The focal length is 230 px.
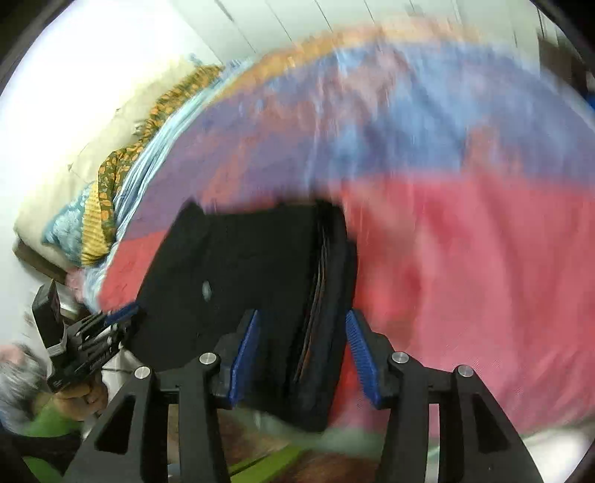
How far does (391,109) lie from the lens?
0.27 m

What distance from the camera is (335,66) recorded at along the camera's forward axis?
0.44 meters

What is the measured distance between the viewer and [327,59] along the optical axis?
502 mm

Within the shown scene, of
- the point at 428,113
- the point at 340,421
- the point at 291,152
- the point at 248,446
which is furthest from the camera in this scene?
the point at 291,152

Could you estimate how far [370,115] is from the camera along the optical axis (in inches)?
11.31

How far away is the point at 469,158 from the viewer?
184 mm

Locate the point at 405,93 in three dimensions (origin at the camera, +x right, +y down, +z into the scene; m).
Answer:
(0.171, -0.265, 0.277)

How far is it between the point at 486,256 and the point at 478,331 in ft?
0.20

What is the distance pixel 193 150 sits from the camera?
21.79 inches

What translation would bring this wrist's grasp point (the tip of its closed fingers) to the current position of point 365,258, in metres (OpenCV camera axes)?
(0.054, -0.033, 0.062)

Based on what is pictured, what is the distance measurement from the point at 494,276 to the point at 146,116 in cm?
159.5

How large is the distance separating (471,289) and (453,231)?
2.15 inches

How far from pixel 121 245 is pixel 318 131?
630mm

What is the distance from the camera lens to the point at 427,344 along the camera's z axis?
0.426 ft

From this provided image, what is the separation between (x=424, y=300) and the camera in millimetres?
148

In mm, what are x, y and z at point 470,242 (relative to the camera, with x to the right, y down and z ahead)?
(140, -10, 151)

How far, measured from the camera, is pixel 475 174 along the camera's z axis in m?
0.17

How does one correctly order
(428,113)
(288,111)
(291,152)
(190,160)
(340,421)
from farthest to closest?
(190,160)
(288,111)
(291,152)
(428,113)
(340,421)

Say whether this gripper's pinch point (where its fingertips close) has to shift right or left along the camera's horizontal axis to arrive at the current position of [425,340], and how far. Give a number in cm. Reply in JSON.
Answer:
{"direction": "right", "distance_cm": 8.4}

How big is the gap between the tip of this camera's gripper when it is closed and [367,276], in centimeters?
7.7

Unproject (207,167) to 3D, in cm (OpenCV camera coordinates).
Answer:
(-20.5, -19.2, 44.7)

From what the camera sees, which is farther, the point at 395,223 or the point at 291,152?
the point at 291,152

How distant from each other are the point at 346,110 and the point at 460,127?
0.19m

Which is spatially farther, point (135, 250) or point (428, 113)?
point (135, 250)

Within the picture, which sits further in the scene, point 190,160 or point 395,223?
point 190,160

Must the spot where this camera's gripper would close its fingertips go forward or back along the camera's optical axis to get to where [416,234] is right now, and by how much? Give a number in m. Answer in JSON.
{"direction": "forward", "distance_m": 0.049}

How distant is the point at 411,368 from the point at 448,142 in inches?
10.18
